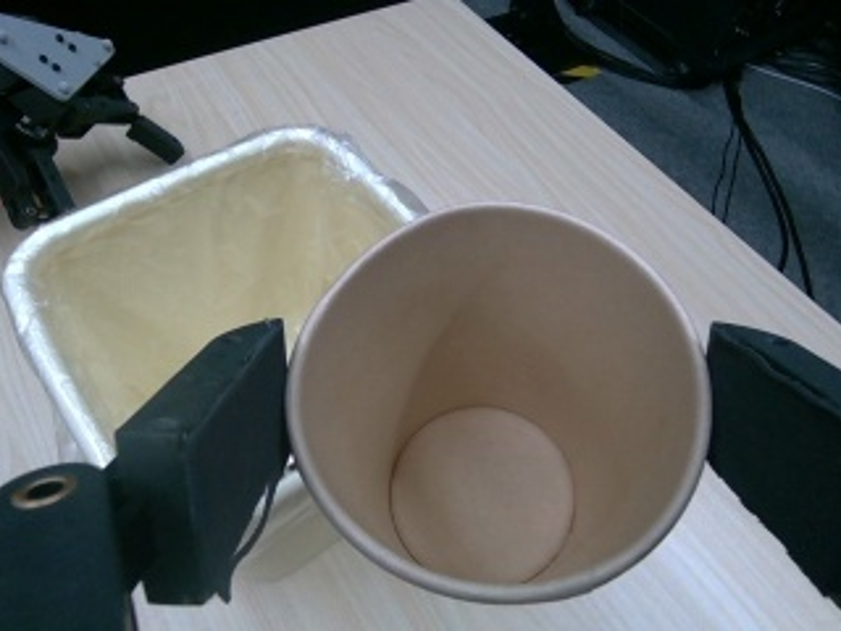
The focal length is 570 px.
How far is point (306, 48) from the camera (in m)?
0.564
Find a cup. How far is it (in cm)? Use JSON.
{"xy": [500, 393], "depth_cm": 17.2}
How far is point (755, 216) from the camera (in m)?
1.390
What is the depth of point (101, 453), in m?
0.195
